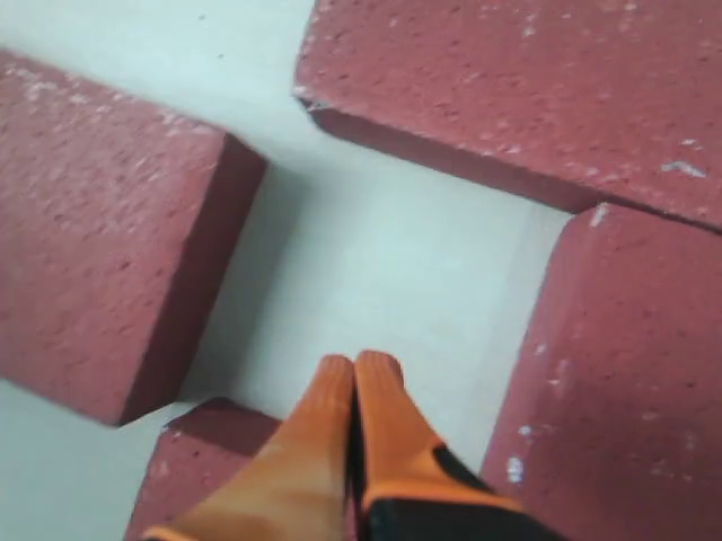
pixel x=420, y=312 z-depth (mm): 233
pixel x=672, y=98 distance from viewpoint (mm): 184
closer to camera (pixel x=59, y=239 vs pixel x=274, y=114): pixel x=59, y=239
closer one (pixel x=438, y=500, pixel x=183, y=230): pixel x=438, y=500
